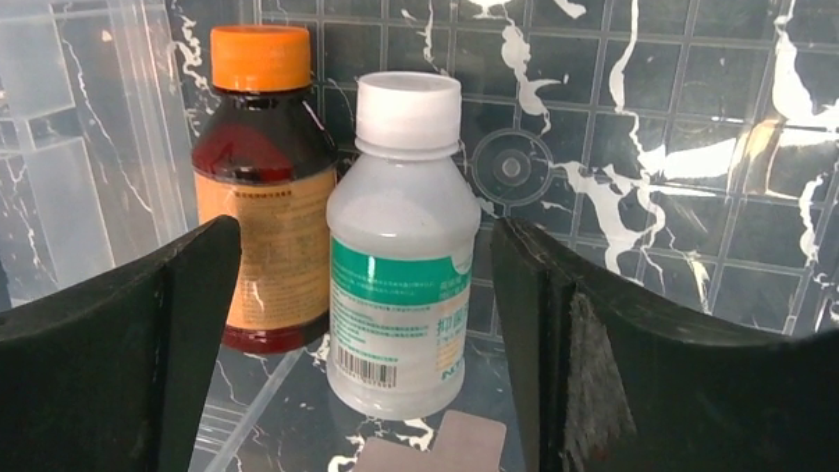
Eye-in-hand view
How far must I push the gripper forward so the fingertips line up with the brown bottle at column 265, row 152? 0.019 m.
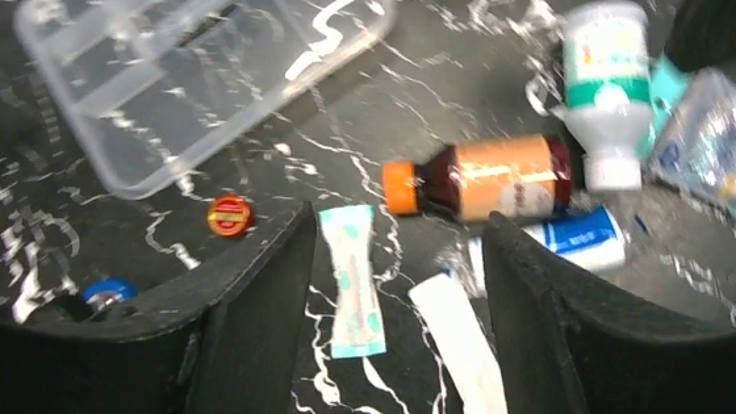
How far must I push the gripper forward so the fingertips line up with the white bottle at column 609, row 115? 0.108 m.
